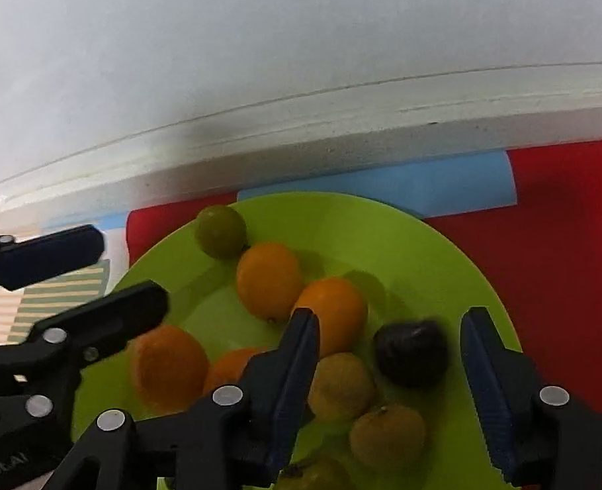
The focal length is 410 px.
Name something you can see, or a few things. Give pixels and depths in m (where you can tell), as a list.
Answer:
- small green citrus (220,230): 0.211 m
- stem cap (294,471)
- dark purple plum (411,353): 0.142 m
- lime-green plate (437,277): 0.168 m

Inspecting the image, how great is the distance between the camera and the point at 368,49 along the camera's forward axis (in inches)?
7.10

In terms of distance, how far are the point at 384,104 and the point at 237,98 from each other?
80 mm

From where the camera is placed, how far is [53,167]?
26.3 cm

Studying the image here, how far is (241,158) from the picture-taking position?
0.737ft

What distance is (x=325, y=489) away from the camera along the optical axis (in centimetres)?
12.2

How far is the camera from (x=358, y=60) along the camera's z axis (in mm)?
186

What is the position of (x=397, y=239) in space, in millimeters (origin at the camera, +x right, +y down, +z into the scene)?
(45, -2, 186)

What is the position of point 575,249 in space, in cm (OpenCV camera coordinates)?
(13.1, 0.5, 16.4)

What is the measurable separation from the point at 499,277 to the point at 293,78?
0.14m

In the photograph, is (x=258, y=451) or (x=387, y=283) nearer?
(x=258, y=451)

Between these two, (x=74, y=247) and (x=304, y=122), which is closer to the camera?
(x=74, y=247)

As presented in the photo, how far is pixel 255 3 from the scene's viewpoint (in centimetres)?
16.6

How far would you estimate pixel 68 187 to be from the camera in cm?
26.4

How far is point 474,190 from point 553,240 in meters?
0.05

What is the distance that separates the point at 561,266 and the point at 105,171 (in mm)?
279

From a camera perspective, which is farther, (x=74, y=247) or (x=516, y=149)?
(x=516, y=149)

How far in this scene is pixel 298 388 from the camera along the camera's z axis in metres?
0.09
